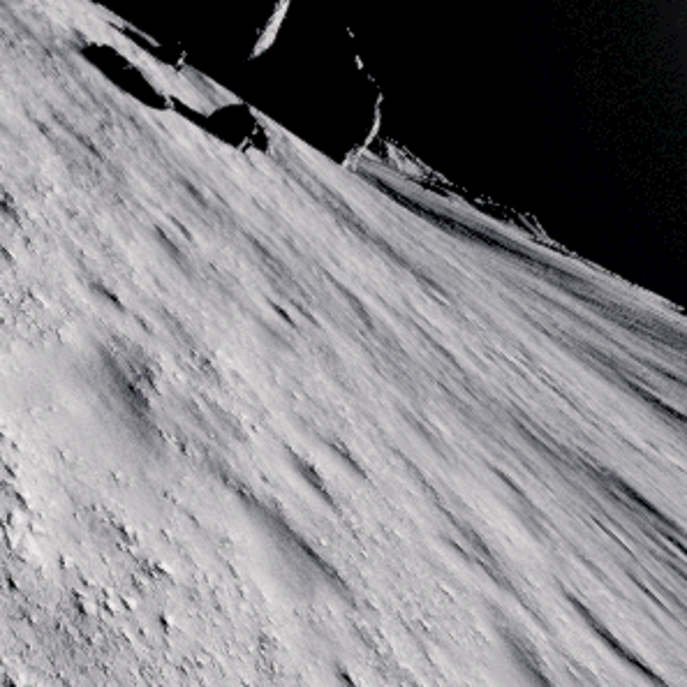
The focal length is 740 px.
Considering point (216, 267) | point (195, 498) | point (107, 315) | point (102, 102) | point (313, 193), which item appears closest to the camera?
point (195, 498)

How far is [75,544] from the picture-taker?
12.7 ft

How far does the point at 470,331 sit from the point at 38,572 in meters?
22.1

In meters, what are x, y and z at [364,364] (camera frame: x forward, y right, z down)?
(11.51, 0.25, 0.24)

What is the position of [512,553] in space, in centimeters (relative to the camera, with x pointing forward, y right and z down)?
(914, 179, 223)

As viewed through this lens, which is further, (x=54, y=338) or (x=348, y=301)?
(x=348, y=301)

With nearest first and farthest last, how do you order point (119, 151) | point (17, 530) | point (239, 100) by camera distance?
point (17, 530), point (119, 151), point (239, 100)

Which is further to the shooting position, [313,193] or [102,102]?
[313,193]

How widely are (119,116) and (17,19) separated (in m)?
3.22

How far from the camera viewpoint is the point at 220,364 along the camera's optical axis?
23.8 feet

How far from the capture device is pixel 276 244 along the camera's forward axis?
1445 centimetres

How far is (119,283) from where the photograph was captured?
275 inches

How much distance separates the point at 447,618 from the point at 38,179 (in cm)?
570

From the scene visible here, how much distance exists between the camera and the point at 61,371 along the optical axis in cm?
499

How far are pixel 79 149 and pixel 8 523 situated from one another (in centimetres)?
729

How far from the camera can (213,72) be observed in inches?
1359

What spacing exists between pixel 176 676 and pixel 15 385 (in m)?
1.91

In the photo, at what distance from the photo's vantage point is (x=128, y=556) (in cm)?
411

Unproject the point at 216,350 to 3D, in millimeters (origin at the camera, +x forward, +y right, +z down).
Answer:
(7477, -1304, 41)

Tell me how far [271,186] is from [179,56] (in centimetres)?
918

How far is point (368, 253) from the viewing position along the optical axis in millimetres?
24709

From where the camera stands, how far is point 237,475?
5.74 m
